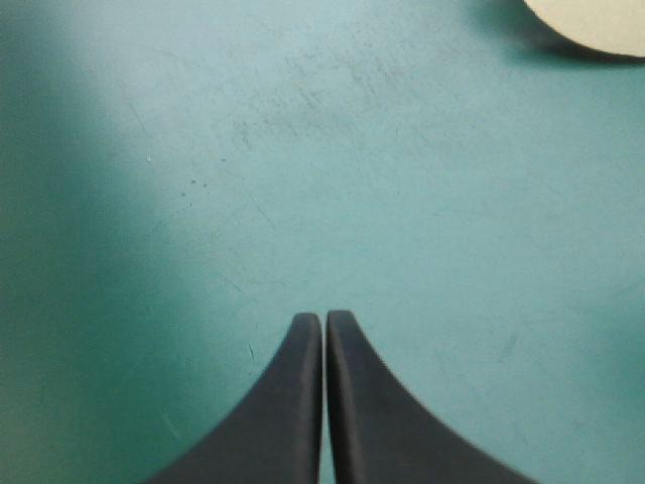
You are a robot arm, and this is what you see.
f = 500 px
### Taking point column 277, row 468 as the reference, how far behind it is point column 199, row 299 in depth, in mm? No need to be exact. Number only.
255

### I need the actual distance from point column 199, row 299 to point column 118, row 45, not the on-screen one. [mm] No need to be exact. Number only.
326

### What depth would a depth sensor at the camera report for point column 201, row 97, in mm? No need to be exact. Number only.
448

